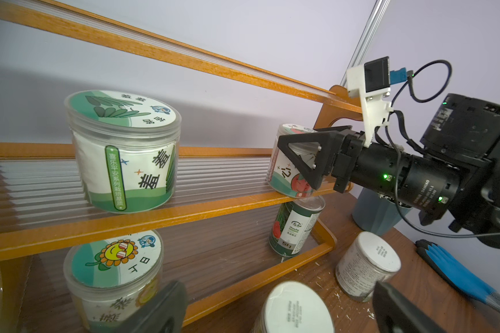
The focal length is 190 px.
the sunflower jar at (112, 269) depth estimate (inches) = 7.7
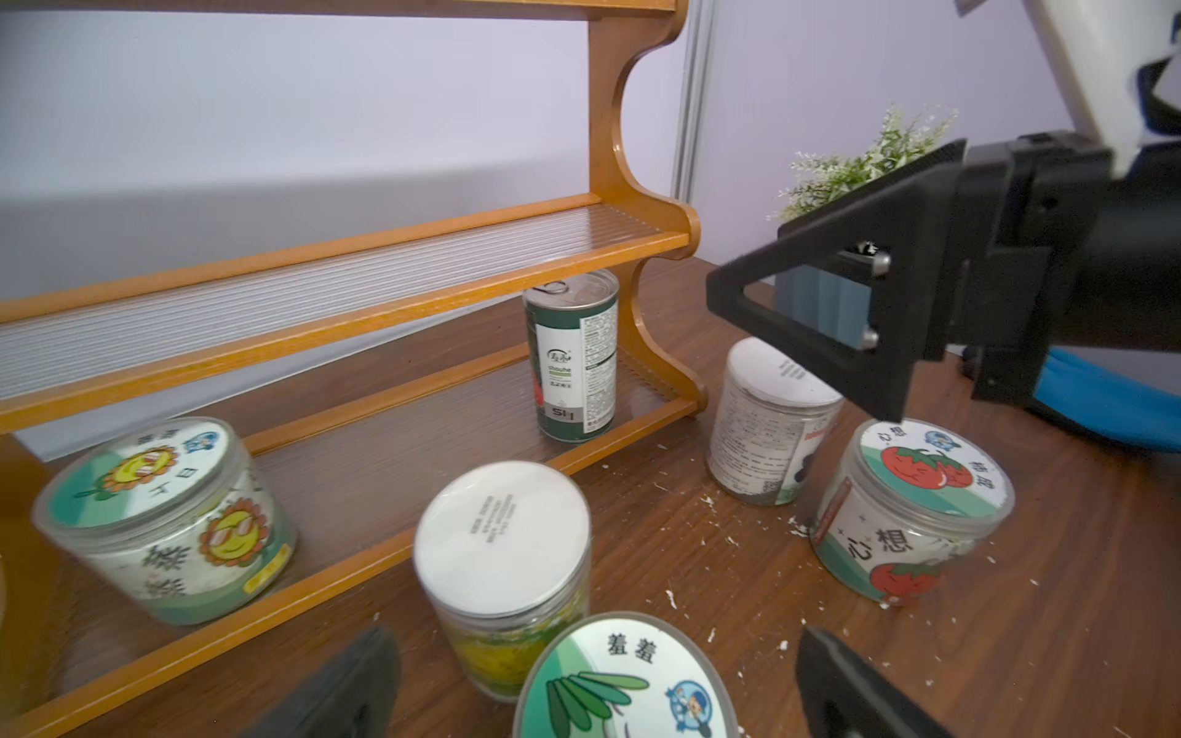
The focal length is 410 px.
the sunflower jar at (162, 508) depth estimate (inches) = 8.1
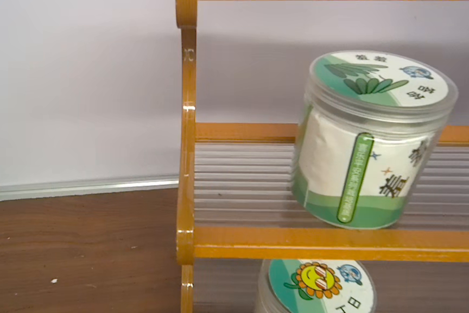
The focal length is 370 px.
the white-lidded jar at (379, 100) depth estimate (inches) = 8.0
